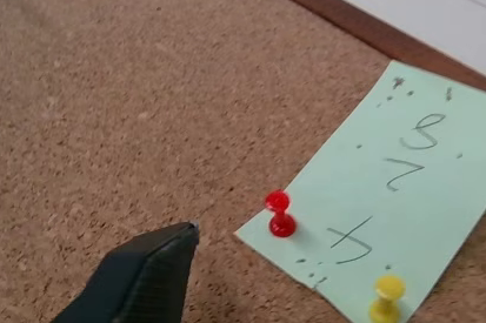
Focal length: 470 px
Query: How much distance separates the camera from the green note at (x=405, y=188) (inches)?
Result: roughly 5.3 in
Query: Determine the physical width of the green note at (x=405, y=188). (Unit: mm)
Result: roughly 51 mm
